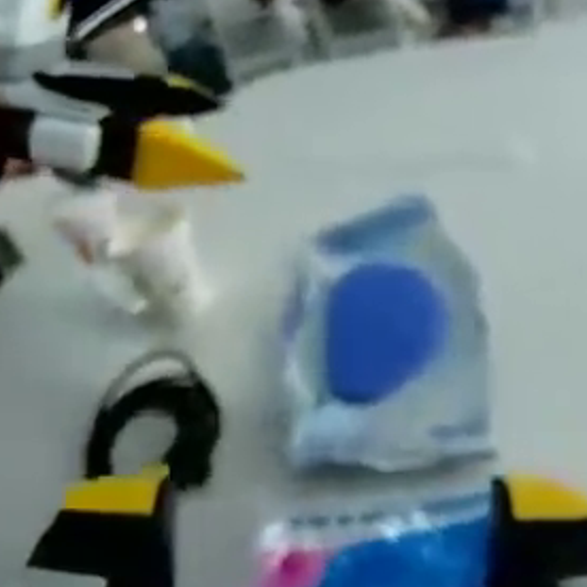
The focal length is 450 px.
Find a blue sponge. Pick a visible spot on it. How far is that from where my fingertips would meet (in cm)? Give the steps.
Where the fingertips would meet: pixel (362, 462), depth: about 12.8 cm
Blue sponge: pixel (386, 317), depth: about 27.8 cm
Ahead = object depth - fingertip depth = 27.8 - 12.8 = 15.0 cm
Right of the fingertips: about 2.7 cm
Down from the fingertips: about -3.1 cm
Straight-line distance = sqrt(ahead^2 + right^2 + down^2) = sqrt(15.0^2 + 2.7^2 + (-3.1)^2) = 15.6 cm
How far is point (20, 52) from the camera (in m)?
0.162
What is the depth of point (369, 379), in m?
0.248
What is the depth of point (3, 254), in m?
1.666
